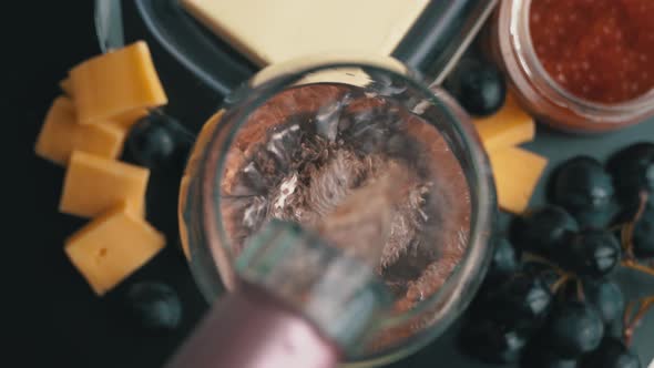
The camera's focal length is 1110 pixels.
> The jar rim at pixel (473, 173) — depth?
27.4 cm
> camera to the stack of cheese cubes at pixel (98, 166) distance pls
34.5 cm
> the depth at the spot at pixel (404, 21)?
33.9 cm
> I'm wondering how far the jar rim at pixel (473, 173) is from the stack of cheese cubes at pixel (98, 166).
12.8 cm
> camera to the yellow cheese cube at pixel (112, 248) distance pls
34.7 cm
